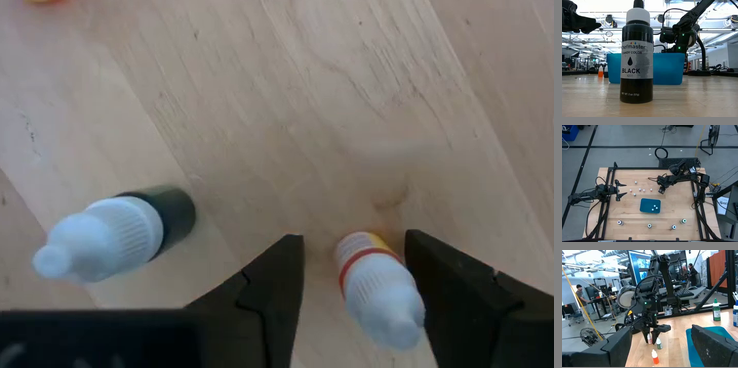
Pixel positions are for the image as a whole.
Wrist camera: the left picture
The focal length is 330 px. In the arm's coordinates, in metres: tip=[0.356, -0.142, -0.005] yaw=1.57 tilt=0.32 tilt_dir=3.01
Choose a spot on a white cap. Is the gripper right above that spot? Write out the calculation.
White cap: at (112, 234)
Spot straight below the gripper: (355, 241)
Gap right in the picture ≈ -0.057 m
Gap up in the picture ≈ 0.010 m
Picture right, in the arm's axes = (cos(yaw), sin(yaw)) = (cos(1.57), sin(1.57)) = (0.001, 1.000)
Picture up, in the arm's axes = (-sin(yaw), cos(yaw)) = (-1.000, 0.001)
Move = gap right × picture right + gap up × picture up = -0.057 × (0.001, 1.000) + 0.010 × (-1.000, 0.001) = (-0.010, -0.057) m
New position = tip + move = (0.356, -0.142) + (-0.010, -0.057) = (0.346, -0.199) m
Length of the move = √((-0.010)² + (-0.057)²) = 0.058 m
Lined up (within 0.02 m)? 0.058 ≥ 0.02, so no
